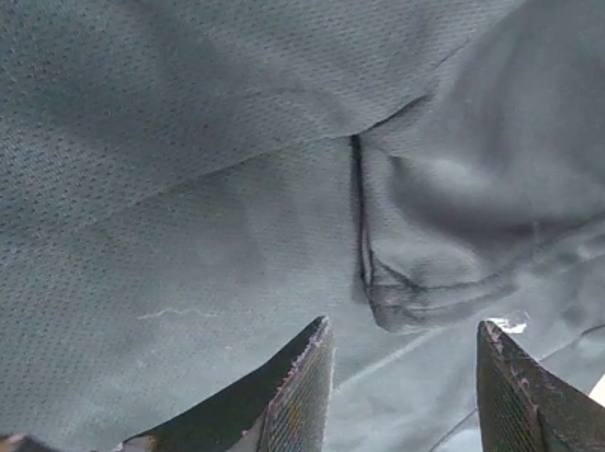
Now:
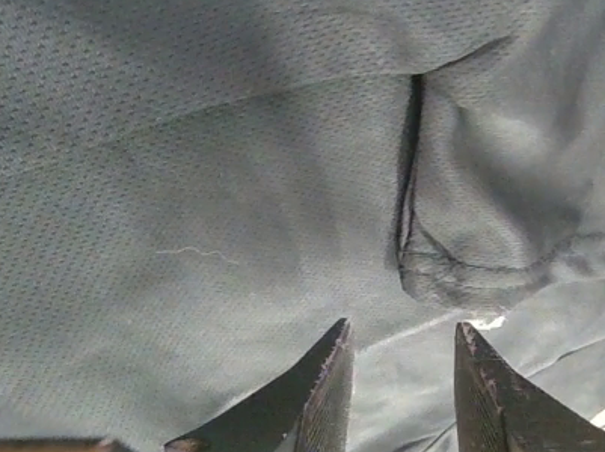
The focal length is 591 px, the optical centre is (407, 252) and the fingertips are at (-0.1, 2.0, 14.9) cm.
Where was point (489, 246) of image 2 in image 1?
[444, 267]
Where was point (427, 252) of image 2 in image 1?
[390, 284]
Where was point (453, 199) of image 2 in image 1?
[403, 233]
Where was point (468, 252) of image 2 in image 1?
[427, 276]
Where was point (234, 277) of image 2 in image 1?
[210, 333]
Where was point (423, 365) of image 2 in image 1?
[396, 395]
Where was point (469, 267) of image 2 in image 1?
[431, 290]
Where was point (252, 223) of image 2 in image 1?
[222, 281]
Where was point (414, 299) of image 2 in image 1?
[386, 330]
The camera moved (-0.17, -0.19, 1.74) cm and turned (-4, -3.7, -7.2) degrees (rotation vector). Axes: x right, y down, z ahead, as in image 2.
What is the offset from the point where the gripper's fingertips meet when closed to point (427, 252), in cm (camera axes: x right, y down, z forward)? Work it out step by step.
Match in image 1: (390, 284)
Lens distortion: small
With the camera's turn undone = (390, 284) rotated by (4, 3.7, 7.2) degrees = (427, 243)
Disparity in y = 243 − 252 = -9 px, too small to triangulate
Estimated depth ≈ 16.7 cm
Right of the camera = (x − centre x) × depth ÷ focal length = (427 − 407) × 16.7 ÷ 591 = 0.6 cm
Down from the camera = (y − centre y) × depth ÷ focal length = (252 − 252) × 16.7 ÷ 591 = 0.0 cm
Offset = (right, down, depth) − fingertips = (0.6, 0.0, 16.7) − (-0.1, 2.0, 14.9) = (0.7, -2.0, 1.8) cm
Between the fingers? no
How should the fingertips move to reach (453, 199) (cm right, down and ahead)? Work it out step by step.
Match in image 1: (403, 233)
Lens distortion: small
With the camera's turn undone = (403, 233) rotated by (4, 3.7, 7.2) degrees = (446, 194)
Disparity in x = 446 − 453 = -7 px, too small to triangulate
Estimated depth ≈ 15.5 cm
Right of the camera = (x − centre x) × depth ÷ focal length = (453 − 407) × 15.5 ÷ 591 = 1.2 cm
Down from the camera = (y − centre y) × depth ÷ focal length = (199 − 252) × 15.5 ÷ 591 = -1.4 cm
Offset = (right, down, depth) − fingertips = (1.2, -1.4, 15.5) − (-0.1, 2.0, 14.9) = (1.3, -3.4, 0.6) cm
Between the fingers? no
